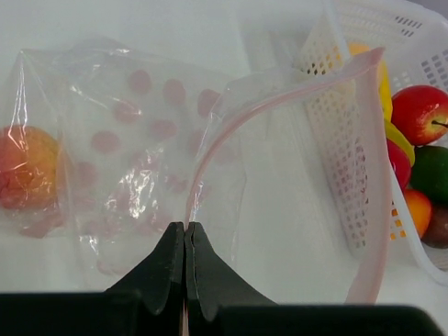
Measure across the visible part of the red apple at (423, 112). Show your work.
Real span ≈ 7.8 cm
Edge pixels: (403, 90), (443, 134)
Span in pixels = sqrt((443 - 403)^2 + (134 - 90)^2) = 59 px
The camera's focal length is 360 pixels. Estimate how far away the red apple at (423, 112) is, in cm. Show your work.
Depth = focal length * real span / span in pixels = 360 * 7.8 / 59 = 47.6 cm
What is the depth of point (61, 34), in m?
0.359
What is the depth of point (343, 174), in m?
0.408
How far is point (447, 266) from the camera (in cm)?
35.3
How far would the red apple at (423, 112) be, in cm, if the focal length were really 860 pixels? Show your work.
Depth = focal length * real span / span in pixels = 860 * 7.8 / 59 = 113.7 cm
